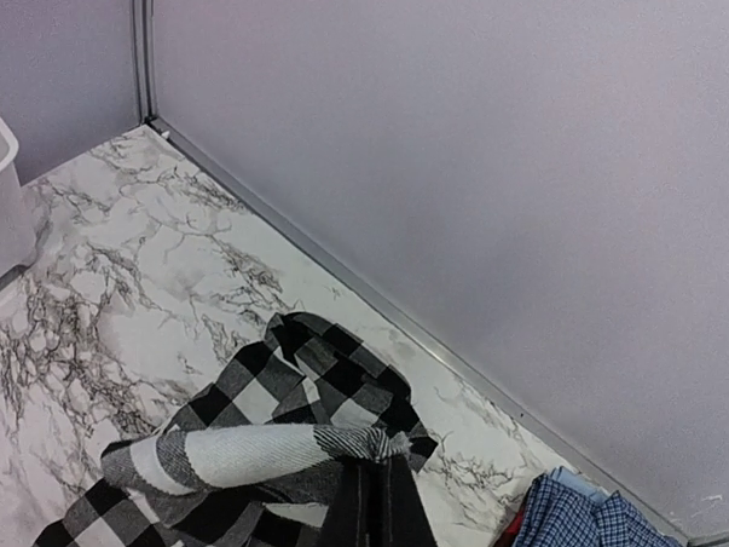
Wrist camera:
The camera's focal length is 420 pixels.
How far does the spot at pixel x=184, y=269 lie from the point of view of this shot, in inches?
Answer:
19 in from the camera.
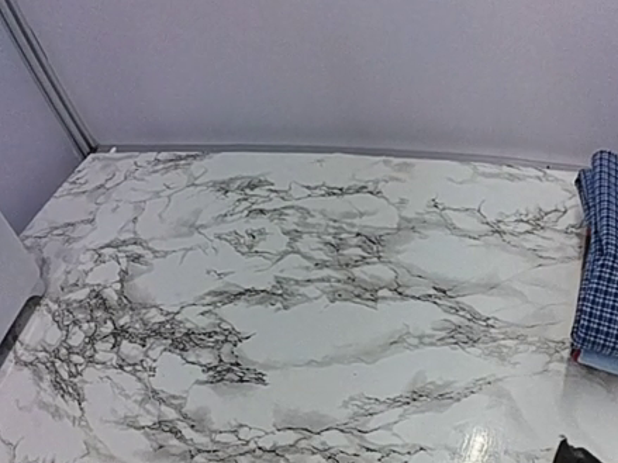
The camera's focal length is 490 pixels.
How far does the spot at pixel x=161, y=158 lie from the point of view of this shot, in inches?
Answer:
29 in from the camera.
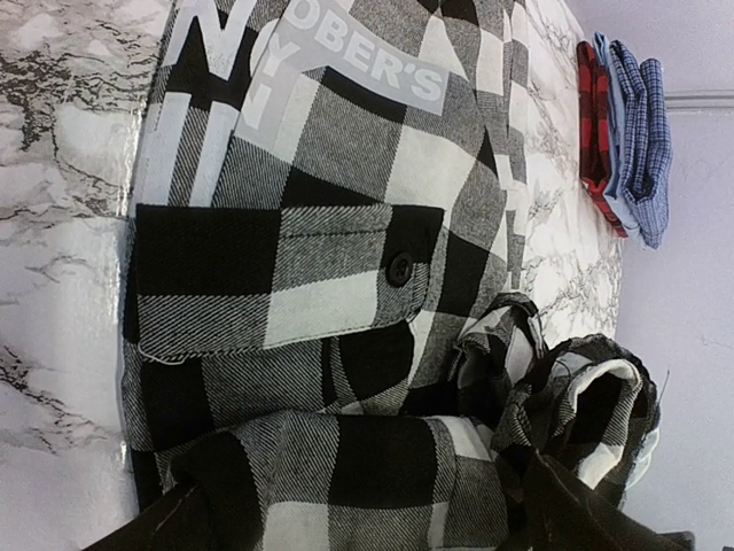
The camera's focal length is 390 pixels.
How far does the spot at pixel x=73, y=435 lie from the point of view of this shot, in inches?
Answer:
4 in from the camera.
